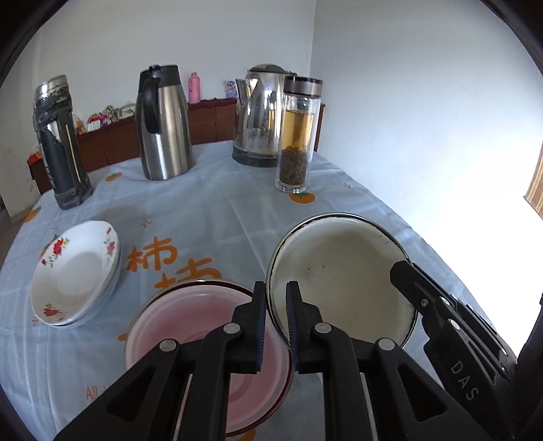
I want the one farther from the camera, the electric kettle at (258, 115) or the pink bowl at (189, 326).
electric kettle
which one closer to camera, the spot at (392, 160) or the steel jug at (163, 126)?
steel jug at (163, 126)
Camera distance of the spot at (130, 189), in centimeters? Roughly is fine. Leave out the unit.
38
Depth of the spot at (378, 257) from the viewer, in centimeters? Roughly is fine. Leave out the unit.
14
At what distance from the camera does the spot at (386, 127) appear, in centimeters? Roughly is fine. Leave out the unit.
139
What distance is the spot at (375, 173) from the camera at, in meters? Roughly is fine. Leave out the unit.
1.68
